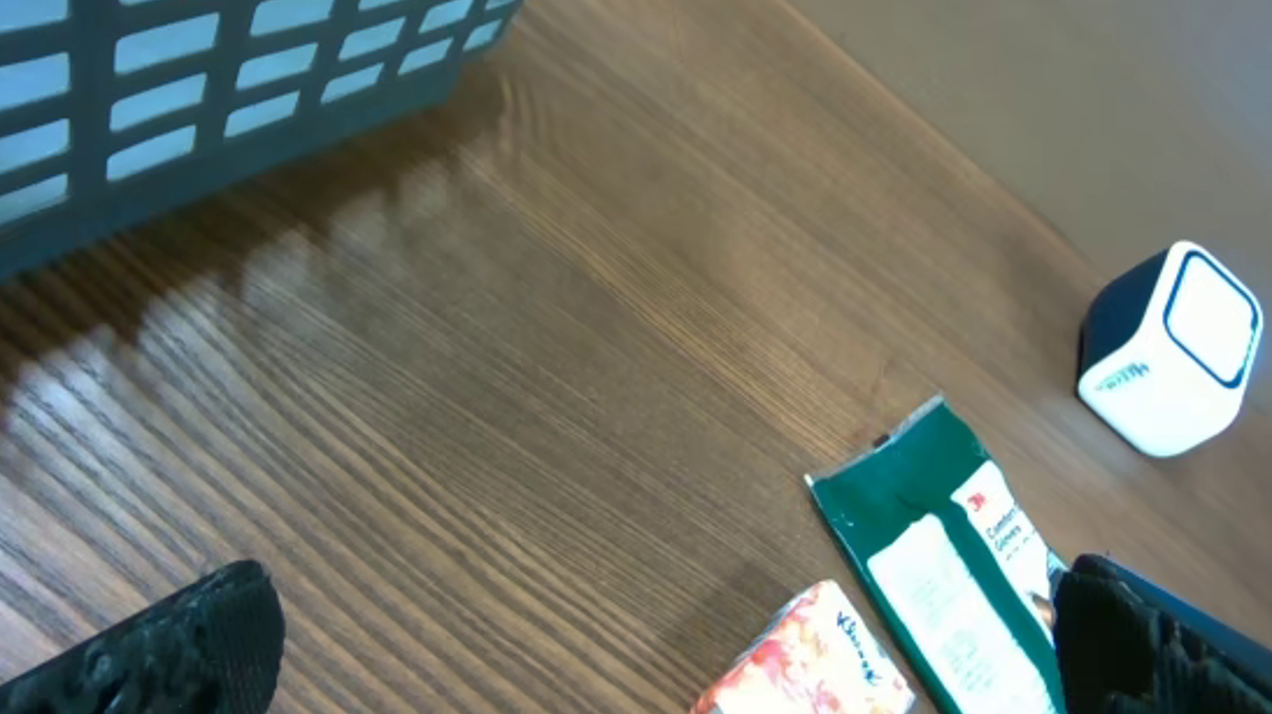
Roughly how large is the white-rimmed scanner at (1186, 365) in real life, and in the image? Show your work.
Real span ≈ 11.9 cm
Edge pixels: (1108, 287), (1236, 415)
Span in pixels = sqrt((1236 - 1108)^2 + (415 - 287)^2) = 181 px
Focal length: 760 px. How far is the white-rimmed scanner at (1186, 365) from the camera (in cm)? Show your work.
Distance from the camera = focal length * real span / span in pixels = 760 * 11.9 / 181 = 50.0 cm
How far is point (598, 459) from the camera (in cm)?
29.9
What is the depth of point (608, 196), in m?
0.382
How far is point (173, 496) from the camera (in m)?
0.221
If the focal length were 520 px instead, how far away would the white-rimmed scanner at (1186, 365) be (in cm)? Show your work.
Distance from the camera = focal length * real span / span in pixels = 520 * 11.9 / 181 = 34.2 cm
